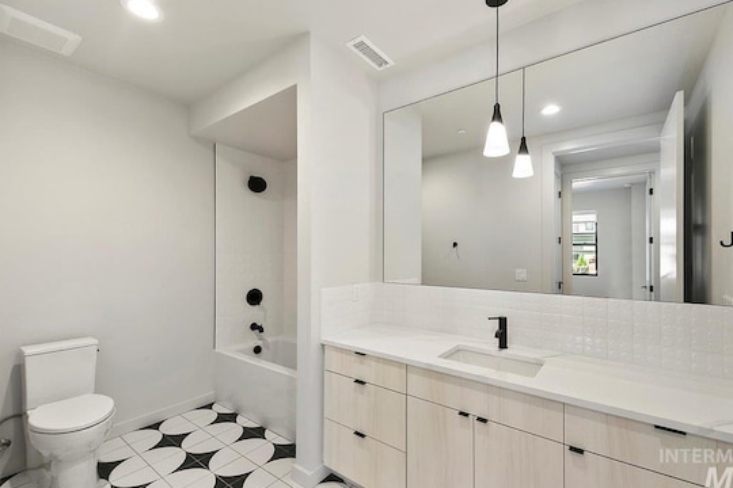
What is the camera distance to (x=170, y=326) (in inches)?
115

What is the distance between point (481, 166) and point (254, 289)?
96.9 inches

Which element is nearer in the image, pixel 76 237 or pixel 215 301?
pixel 76 237

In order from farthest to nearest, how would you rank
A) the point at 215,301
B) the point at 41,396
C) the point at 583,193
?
1. the point at 215,301
2. the point at 41,396
3. the point at 583,193

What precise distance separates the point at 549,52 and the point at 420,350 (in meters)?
1.75

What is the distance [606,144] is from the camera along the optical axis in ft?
5.52

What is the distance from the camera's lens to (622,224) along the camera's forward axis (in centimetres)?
169

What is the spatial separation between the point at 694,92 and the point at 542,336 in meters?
1.35

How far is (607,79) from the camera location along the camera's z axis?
1.65 metres

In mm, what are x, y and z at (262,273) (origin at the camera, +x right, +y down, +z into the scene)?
(-1043, 297, 3593)

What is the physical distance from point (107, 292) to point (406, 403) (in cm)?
230

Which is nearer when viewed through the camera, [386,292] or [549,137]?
[549,137]

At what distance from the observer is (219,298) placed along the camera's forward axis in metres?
3.24

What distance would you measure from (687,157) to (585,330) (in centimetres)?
93

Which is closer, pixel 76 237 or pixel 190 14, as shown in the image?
pixel 190 14

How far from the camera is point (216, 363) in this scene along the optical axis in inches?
124

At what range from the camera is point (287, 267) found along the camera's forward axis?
3794mm

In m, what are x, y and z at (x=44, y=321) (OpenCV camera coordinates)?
(-2.04, 0.50, 2.36)

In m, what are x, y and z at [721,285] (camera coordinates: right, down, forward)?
(1.49, 0.17, 1.32)

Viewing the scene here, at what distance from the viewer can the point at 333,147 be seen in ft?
7.16

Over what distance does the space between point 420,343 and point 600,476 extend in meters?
0.97

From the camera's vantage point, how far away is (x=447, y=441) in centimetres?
154

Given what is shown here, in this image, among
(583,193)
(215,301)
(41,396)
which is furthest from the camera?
(215,301)
